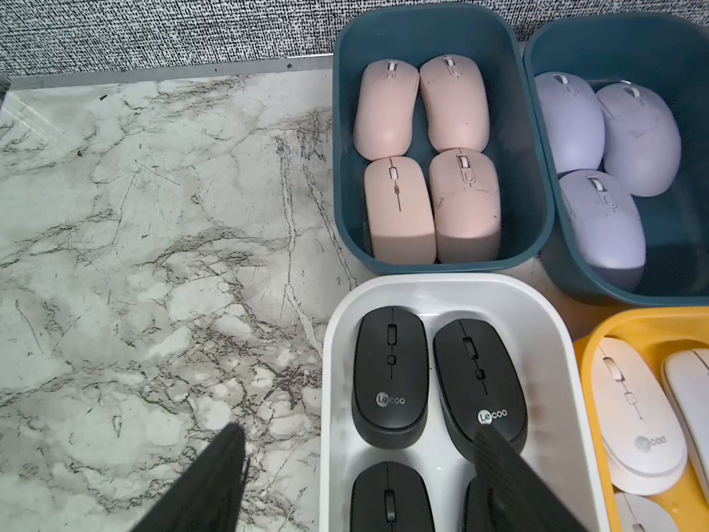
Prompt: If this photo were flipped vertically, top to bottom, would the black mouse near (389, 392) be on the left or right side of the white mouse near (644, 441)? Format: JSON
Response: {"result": "left"}

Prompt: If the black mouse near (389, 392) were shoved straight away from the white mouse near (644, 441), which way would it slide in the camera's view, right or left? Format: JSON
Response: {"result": "left"}

